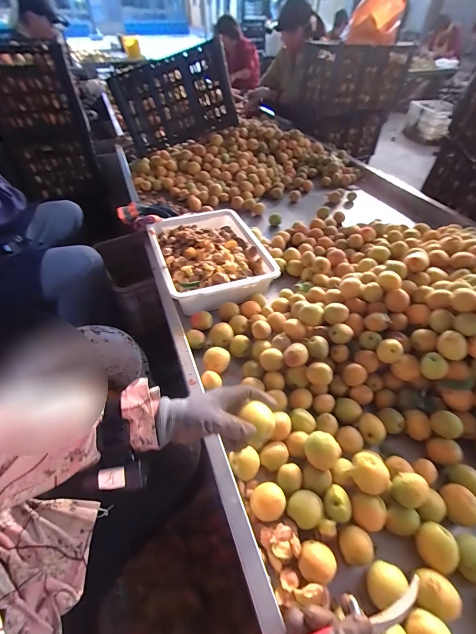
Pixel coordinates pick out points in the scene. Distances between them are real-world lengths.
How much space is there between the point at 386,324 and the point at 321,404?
0.206 m

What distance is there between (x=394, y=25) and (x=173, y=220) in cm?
153.7

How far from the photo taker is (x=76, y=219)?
3.906ft

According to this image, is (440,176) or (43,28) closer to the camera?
(440,176)

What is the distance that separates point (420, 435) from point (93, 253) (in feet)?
3.177

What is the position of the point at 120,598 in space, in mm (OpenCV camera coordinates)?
(-214, 514, 536)

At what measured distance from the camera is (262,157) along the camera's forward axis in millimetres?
1369

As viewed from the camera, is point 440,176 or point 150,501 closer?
point 150,501

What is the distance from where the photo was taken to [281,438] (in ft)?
1.619

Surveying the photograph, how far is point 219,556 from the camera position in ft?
1.990

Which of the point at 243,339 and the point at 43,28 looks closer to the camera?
the point at 243,339

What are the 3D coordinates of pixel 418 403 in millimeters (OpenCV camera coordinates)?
(325, 156, 529)

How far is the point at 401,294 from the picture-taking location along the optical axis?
590mm

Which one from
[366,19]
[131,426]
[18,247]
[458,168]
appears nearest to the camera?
[131,426]

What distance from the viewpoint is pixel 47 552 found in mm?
360

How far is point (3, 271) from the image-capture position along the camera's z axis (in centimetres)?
80.7

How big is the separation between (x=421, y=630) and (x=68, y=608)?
1.349 ft

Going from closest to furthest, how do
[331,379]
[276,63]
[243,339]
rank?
[331,379]
[243,339]
[276,63]

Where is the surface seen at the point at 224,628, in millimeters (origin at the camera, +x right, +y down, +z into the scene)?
(-25, 577, 543)

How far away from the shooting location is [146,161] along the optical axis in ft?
4.285

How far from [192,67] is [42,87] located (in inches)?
23.81

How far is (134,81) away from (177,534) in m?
1.518

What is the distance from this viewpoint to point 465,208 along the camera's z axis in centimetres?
111.5
